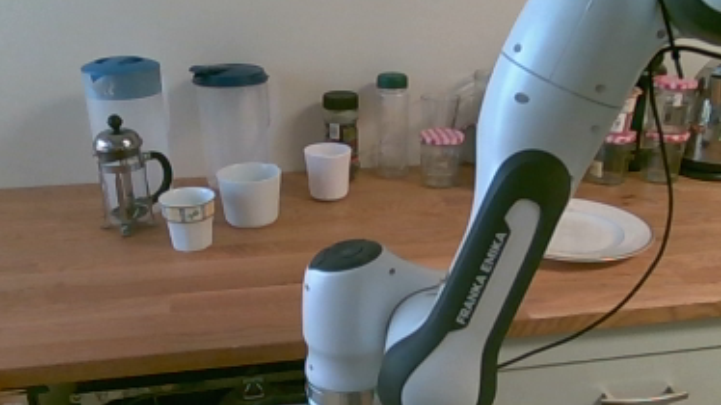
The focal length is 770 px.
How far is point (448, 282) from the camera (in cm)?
61.9
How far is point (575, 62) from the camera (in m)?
0.581
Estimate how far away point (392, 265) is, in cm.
71.8
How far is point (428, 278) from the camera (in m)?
0.728
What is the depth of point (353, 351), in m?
0.723
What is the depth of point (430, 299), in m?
0.705
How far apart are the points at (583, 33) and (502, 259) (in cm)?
17.9
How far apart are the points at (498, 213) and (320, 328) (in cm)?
21.4
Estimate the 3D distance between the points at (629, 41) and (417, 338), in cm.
28.0
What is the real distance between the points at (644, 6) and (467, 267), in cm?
23.3
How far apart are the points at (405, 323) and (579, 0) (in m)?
0.297
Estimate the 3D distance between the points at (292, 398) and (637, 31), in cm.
46.5
